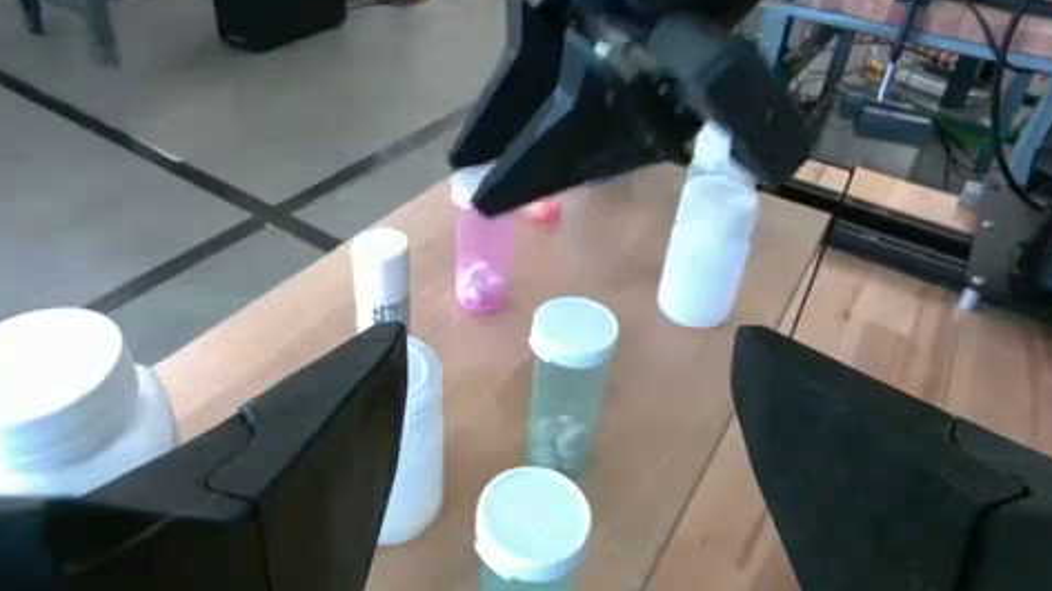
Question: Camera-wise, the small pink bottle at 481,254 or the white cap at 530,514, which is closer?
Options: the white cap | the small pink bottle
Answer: the white cap

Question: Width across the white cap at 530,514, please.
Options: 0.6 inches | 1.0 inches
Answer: 1.0 inches

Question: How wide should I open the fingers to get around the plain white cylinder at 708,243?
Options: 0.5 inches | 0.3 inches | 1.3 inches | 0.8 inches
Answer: 1.3 inches

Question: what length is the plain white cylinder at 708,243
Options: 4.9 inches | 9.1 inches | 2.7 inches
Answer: 2.7 inches

